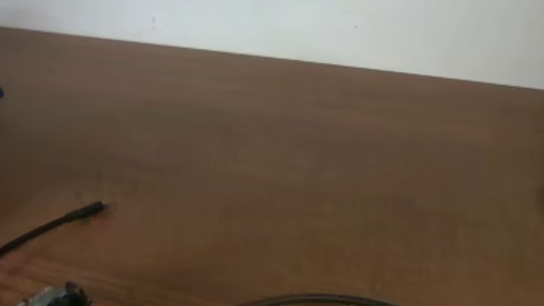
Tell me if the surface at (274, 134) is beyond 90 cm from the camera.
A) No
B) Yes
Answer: A
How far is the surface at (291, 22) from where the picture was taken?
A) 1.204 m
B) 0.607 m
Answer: B
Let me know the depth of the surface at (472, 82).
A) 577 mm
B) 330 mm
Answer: A
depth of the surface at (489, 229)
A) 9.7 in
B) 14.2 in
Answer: B
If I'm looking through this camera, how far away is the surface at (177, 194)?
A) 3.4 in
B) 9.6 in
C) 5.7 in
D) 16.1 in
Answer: D
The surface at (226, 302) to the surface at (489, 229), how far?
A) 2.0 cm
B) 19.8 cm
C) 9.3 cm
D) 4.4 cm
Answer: B
